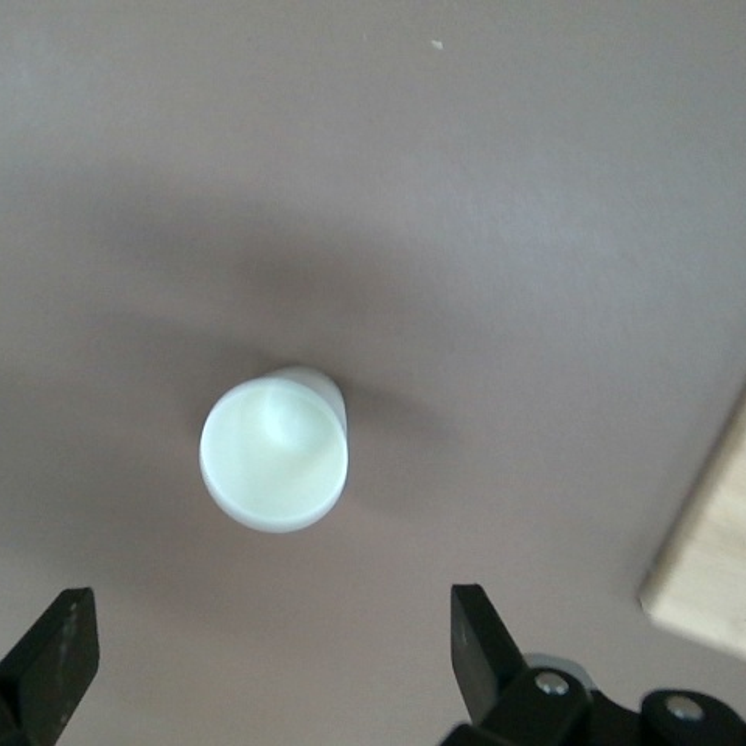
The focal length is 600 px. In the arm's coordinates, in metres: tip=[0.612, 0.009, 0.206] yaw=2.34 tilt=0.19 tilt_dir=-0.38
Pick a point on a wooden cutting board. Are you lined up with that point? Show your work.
Wooden cutting board: at (718, 586)
Where the gripper would land: (350, 408)
Gap right in the image ≈ 0.214 m
Gap up in the image ≈ -0.097 m
Image right, in the arm's axes = (cos(yaw), sin(yaw)) = (cos(2.34), sin(2.34)) = (-0.696, 0.718)
Image up, in the arm's axes = (-sin(yaw), cos(yaw)) = (-0.718, -0.696)
Move = gap right · image right + gap up · image up = 0.214 · (-0.696, 0.718) + (-0.097) · (-0.718, -0.696) = (-0.079, 0.221) m
Goal = tip + move = (0.612, 0.009) + (-0.079, 0.221) = (0.533, 0.230) m
Distance to move = √((-0.079)² + 0.221²) = 0.235 m
Lined up (within 0.02 m)? 0.235 ≥ 0.02, so no
